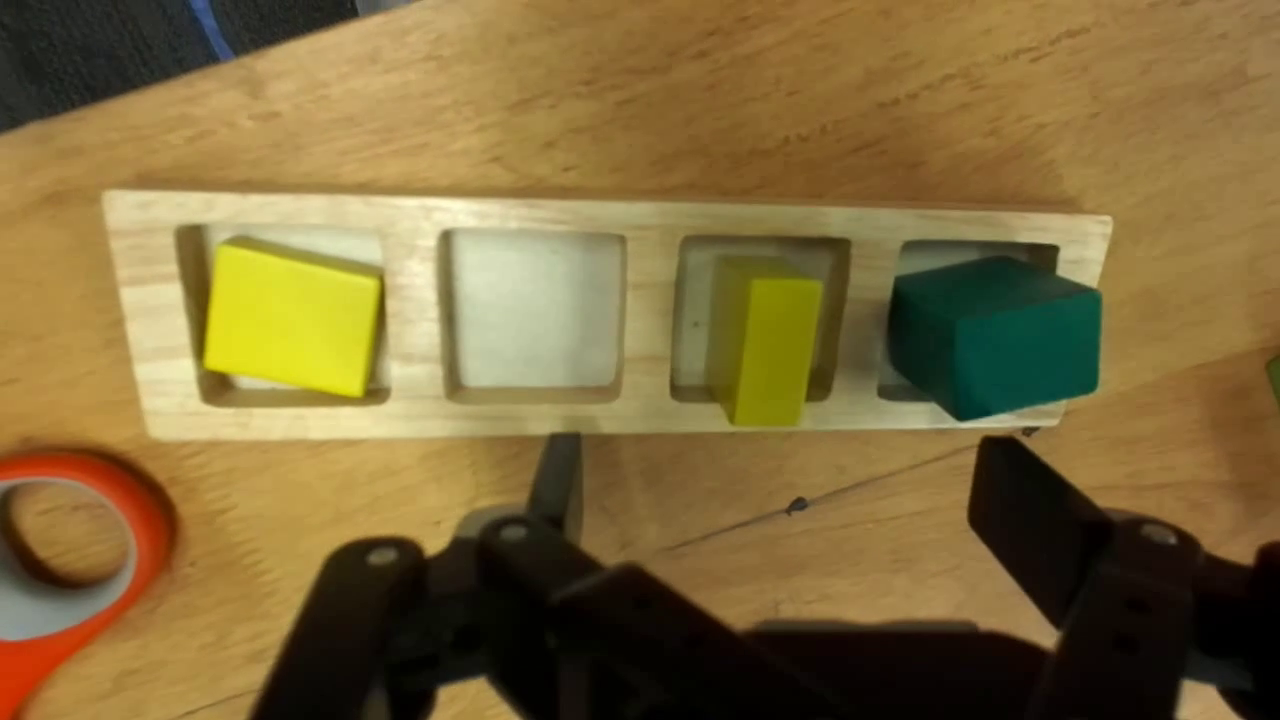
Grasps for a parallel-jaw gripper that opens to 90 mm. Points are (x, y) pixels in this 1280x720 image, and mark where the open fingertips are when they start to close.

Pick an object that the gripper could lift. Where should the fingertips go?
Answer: [[959, 185], [964, 459]]

